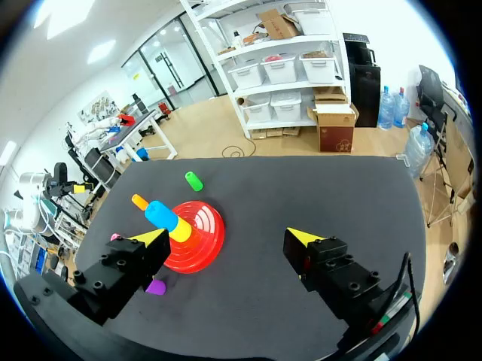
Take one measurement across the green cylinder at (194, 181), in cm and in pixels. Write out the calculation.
Physical size ≈ 5.8 cm
Edges: (187, 172), (200, 189)
Size in the image = √((200 − 187)² + (189 − 172)²) = 21 px
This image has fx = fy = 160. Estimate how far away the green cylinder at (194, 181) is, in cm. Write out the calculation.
Distance from the camera = focal length × physical size ÷ size in the image = 160 × 5.8 ÷ 21 = 44.2 cm
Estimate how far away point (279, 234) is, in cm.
26.7
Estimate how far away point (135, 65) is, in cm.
320.2
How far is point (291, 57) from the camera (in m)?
0.992
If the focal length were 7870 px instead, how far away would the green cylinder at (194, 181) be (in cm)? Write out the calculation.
Distance from the camera = focal length × physical size ÷ size in the image = 7870 × 5.8 ÷ 21 = 2173.6 cm
